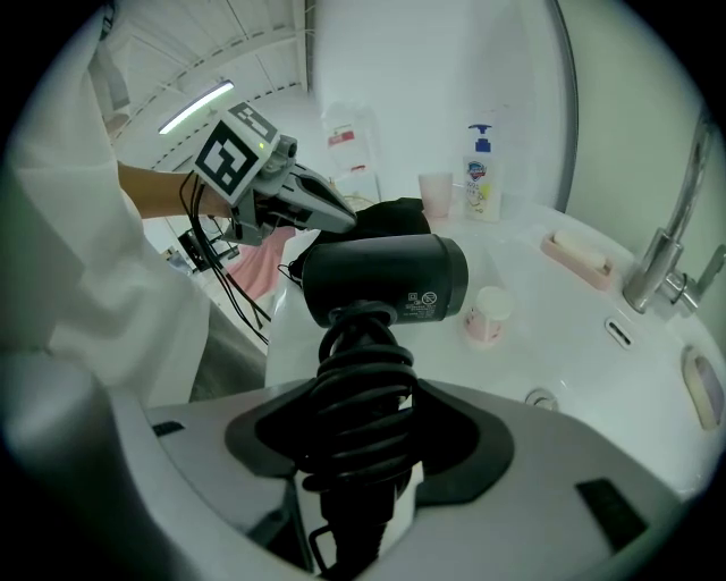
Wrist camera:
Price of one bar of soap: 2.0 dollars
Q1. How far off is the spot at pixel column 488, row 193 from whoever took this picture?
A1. 27.0 centimetres.

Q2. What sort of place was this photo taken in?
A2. It was taken at a white washbasin with a tap, in a bright room with a high white ceiling.

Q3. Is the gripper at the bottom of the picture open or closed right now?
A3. It looks closed around the black object with the coiled cord.

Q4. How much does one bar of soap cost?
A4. 2.0 dollars

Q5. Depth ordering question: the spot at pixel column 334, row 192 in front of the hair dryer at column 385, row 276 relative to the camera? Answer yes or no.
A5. No.

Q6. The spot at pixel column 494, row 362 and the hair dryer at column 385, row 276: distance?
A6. 24.8 centimetres.

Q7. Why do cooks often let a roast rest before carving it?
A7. Resting lets the juices settle so that less of them run out when the meat is cut.

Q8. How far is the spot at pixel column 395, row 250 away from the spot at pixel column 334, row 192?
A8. 15.1 centimetres.

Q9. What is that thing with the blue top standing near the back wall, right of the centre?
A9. It is a pump bottle of hand soap.

